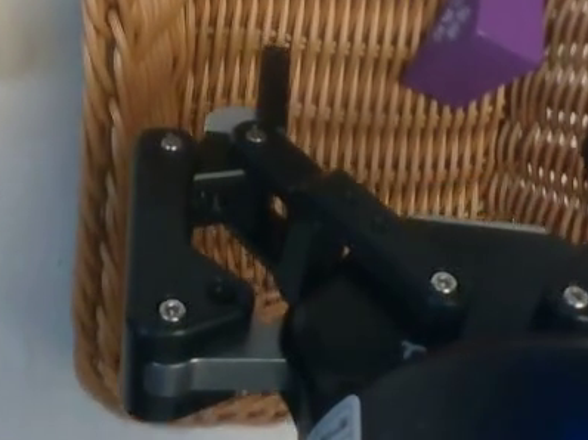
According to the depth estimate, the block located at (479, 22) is 12.1 inches from the camera.
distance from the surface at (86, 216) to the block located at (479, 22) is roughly 5.8 inches
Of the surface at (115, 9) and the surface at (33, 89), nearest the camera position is the surface at (115, 9).
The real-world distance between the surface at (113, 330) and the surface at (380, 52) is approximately 5.5 inches.
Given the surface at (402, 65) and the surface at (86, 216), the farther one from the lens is the surface at (402, 65).
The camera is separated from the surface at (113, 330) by 12.2 inches.
